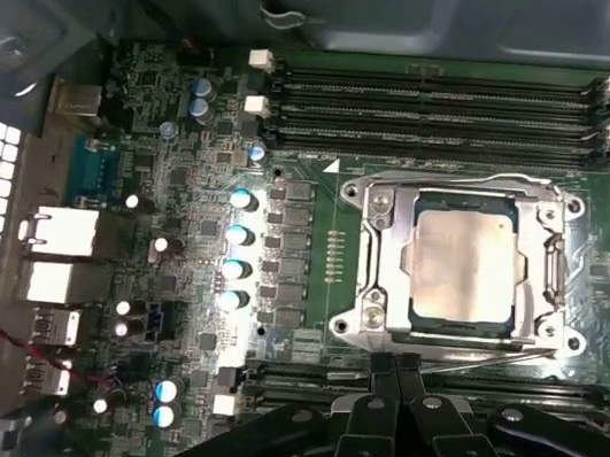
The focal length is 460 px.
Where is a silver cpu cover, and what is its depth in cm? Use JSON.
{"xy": [461, 272], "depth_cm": 18.0}
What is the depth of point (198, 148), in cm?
19.7
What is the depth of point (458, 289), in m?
0.18
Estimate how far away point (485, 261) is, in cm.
18.1
